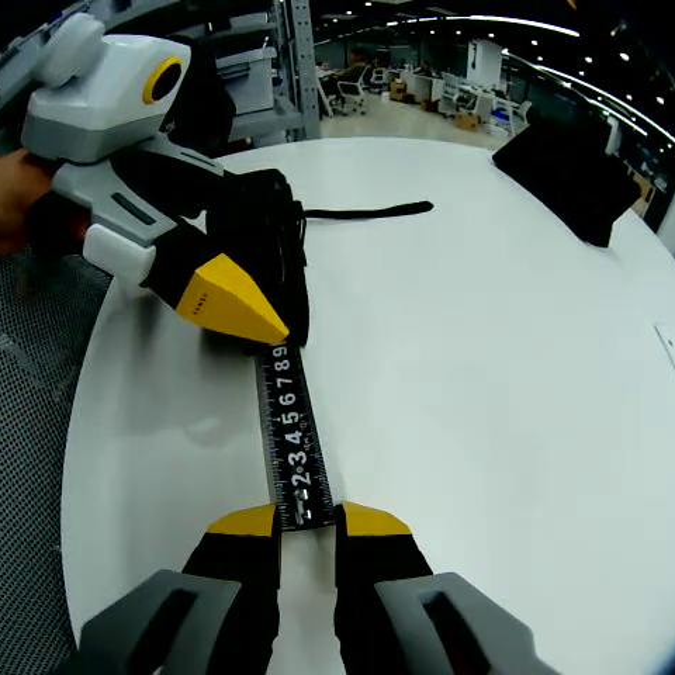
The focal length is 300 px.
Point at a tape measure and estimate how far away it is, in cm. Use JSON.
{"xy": [296, 464], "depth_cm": 11.3}
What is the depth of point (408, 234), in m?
0.231
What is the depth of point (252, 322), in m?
0.131
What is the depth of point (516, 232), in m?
0.225
